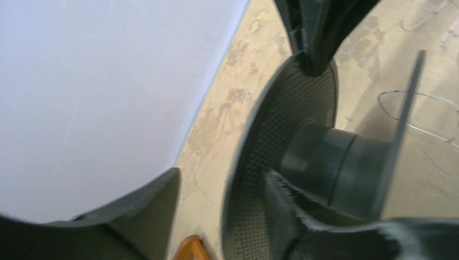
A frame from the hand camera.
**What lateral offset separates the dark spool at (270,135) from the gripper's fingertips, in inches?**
Right 1.3 in

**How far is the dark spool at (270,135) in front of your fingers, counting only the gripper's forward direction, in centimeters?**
1.8 cm

